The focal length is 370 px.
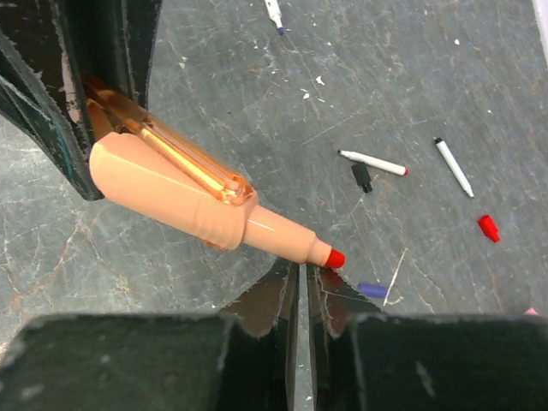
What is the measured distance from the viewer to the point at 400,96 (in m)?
0.424

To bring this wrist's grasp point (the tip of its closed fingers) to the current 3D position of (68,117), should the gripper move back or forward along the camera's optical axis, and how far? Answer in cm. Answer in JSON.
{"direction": "back", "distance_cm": 3.4}

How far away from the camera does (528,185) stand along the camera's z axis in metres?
0.455

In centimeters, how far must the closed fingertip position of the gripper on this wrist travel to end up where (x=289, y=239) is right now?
4.2

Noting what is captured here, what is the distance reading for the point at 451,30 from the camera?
451 mm

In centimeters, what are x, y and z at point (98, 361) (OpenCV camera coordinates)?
(-1.5, 1.4, 3.4)

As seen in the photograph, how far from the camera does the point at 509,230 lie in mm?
440

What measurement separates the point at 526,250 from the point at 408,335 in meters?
0.517

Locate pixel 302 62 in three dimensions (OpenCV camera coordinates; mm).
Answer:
(32, -155, 400)

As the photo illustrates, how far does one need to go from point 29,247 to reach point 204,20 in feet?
0.867

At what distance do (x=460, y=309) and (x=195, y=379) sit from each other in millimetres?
455

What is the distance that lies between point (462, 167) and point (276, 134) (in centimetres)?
23.4

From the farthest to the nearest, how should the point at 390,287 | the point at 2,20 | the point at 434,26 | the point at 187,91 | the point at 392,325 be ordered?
the point at 434,26 → the point at 390,287 → the point at 187,91 → the point at 2,20 → the point at 392,325

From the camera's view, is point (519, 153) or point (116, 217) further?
point (519, 153)

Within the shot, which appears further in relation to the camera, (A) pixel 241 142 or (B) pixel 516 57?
(B) pixel 516 57

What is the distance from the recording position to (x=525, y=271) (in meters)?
0.440

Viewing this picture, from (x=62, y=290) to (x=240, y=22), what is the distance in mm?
306

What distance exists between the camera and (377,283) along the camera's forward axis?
0.393 meters

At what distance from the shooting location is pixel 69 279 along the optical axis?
331mm

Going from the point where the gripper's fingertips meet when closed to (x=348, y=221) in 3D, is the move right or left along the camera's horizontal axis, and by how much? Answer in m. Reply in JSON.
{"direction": "right", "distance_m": 0.069}

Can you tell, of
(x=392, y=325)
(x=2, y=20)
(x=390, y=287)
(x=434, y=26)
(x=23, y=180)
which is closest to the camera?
(x=392, y=325)

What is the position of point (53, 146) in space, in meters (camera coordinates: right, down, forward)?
(-0.077, -0.021, 0.136)

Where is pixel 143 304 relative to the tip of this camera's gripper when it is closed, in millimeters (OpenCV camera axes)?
(-128, 71, 192)

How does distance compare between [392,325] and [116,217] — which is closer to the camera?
[392,325]

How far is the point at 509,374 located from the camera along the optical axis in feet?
0.098

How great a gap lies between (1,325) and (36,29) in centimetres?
30.8

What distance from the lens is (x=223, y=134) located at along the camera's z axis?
373 millimetres
